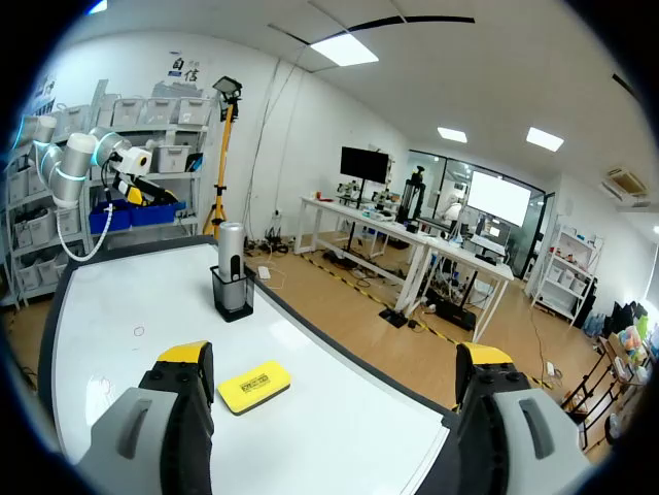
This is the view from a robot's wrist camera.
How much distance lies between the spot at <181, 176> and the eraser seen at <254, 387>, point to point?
1.84 m
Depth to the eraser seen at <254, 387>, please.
0.25 m
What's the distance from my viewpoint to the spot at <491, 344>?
1.59 m
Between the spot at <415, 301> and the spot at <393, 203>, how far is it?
1.96 m
